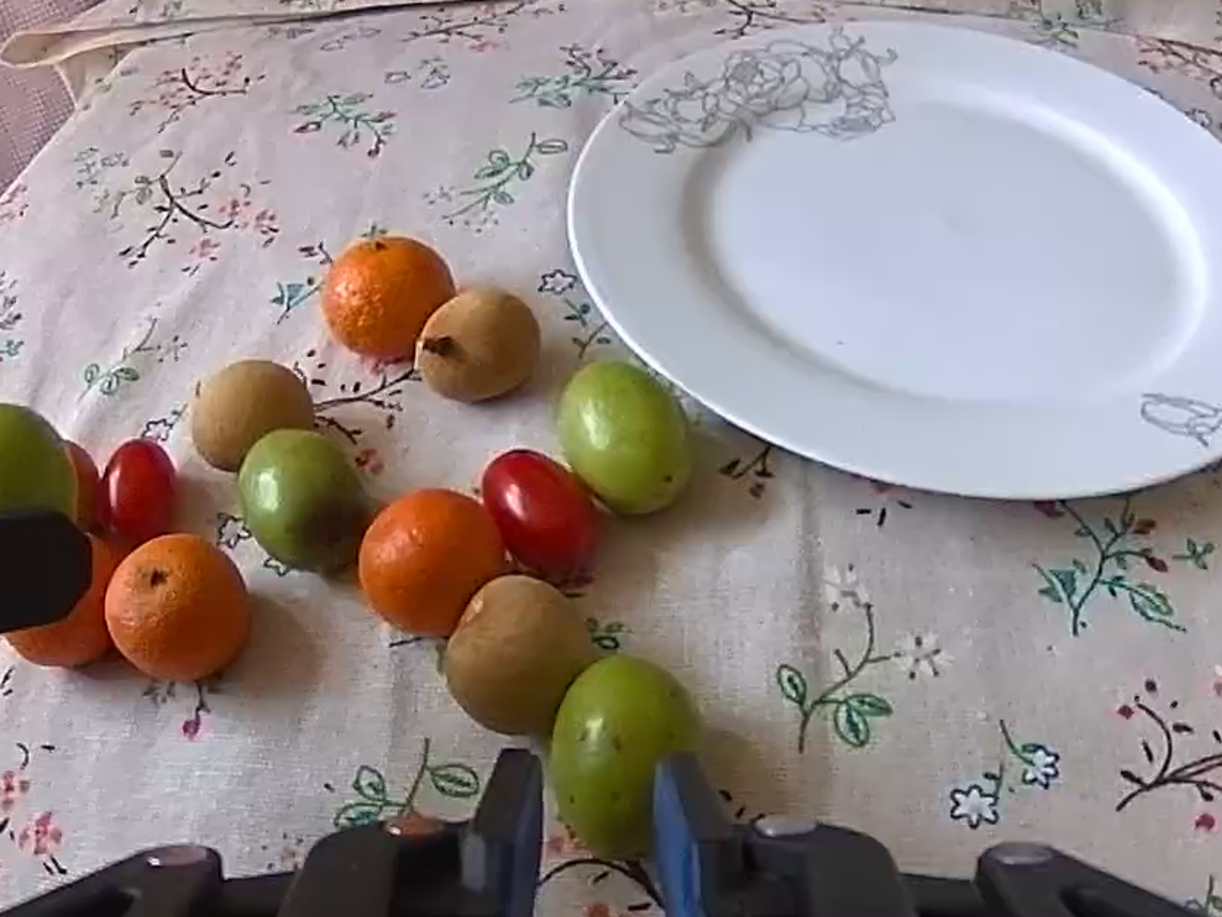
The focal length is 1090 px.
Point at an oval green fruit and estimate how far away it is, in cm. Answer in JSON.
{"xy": [620, 419], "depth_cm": 22.5}
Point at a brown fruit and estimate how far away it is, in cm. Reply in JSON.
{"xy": [481, 340], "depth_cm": 25.0}
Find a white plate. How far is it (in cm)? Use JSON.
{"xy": [928, 253], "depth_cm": 27.4}
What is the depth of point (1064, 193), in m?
0.286
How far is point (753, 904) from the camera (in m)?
0.096
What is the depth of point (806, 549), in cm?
22.5
